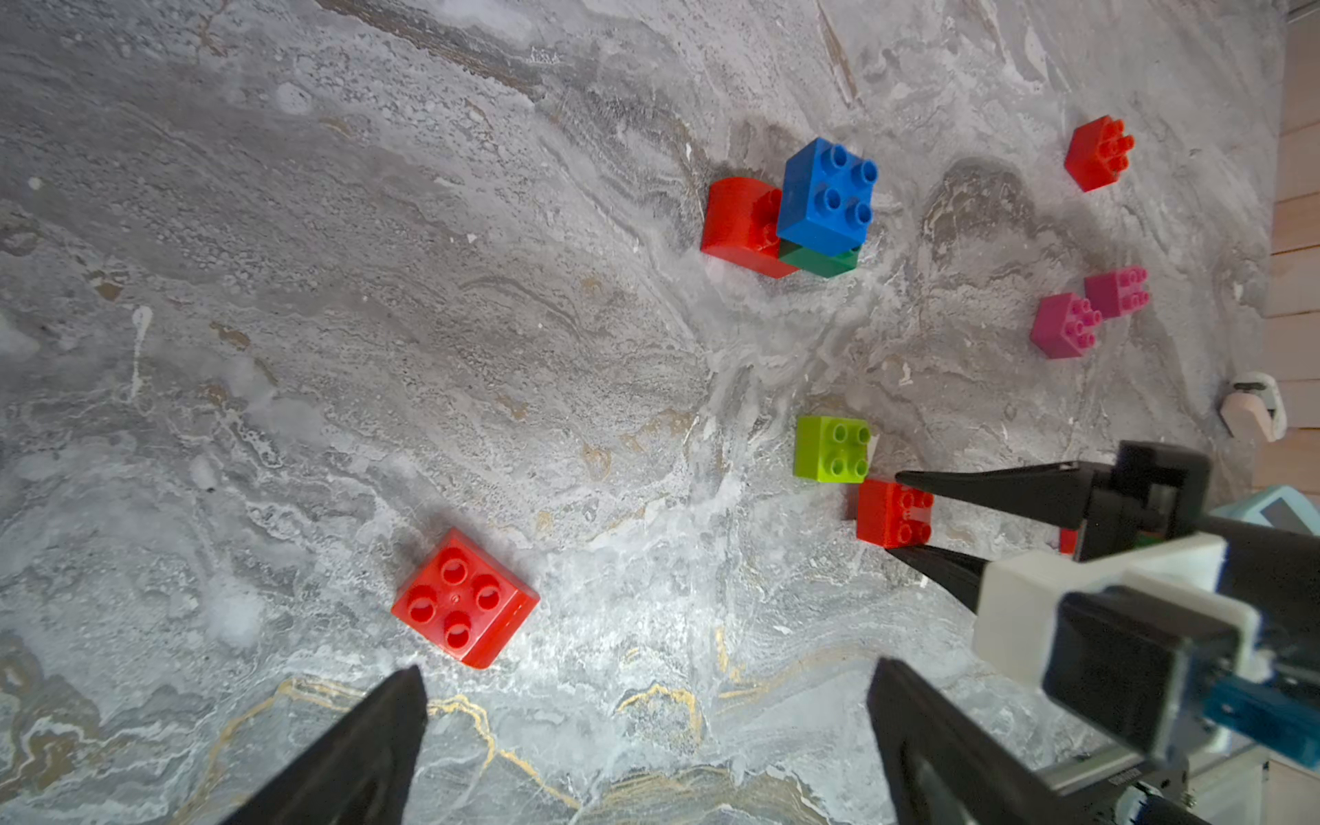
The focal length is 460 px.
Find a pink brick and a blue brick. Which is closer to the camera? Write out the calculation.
Pink brick: pixel (1065, 324), depth: about 30.8 cm
Blue brick: pixel (827, 216), depth: about 18.1 cm
Comparison: 18.1 < 30.8
Closer to the camera: blue brick
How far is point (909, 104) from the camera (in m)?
0.27
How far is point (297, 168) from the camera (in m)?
0.16
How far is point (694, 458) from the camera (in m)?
0.23
